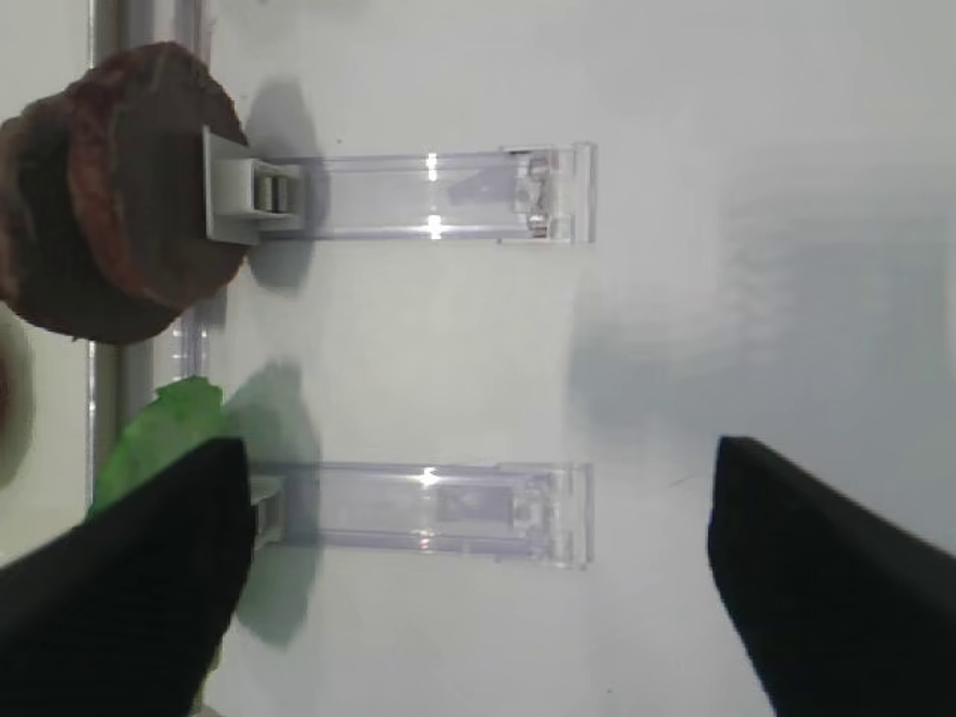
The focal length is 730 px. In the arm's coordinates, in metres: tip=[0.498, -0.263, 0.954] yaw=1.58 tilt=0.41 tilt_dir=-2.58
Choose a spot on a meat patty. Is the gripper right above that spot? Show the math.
Meat patty: pixel (141, 108)
Spot straight below the gripper: (573, 387)
Offset right in the picture ≈ -0.126 m
Offset up in the picture ≈ 0.092 m
Picture right, in the arm's axes = (cos(yaw), sin(yaw)) = (cos(1.58), sin(1.58)) = (-0.009, 1.000)
Picture up, in the arm's axes = (-sin(yaw), cos(yaw)) = (-1.000, -0.009)
Move = offset right × picture right + offset up × picture up = -0.126 × (-0.009, 1.000) + 0.092 × (-1.000, -0.009) = (-0.091, -0.127) m
Goal = tip + move = (0.498, -0.263) + (-0.091, -0.127) = (0.407, -0.390) m
Distance to move = √((-0.091)² + (-0.127)²) = 0.156 m
Lined up (within 0.02 m)? 0.156 ≥ 0.02, so no
